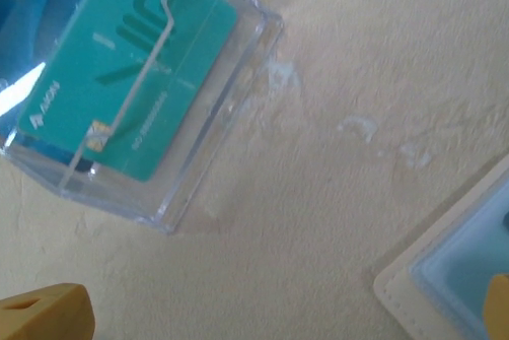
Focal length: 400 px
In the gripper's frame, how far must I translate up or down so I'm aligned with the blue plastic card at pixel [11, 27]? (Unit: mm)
up by 48mm

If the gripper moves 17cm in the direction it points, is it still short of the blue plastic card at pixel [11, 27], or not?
no

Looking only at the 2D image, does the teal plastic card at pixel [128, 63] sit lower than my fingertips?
no

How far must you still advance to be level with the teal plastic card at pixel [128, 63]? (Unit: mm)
around 89mm

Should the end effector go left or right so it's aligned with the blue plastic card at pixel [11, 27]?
left

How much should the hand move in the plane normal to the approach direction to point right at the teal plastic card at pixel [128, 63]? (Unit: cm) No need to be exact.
left by 6cm, then up by 3cm

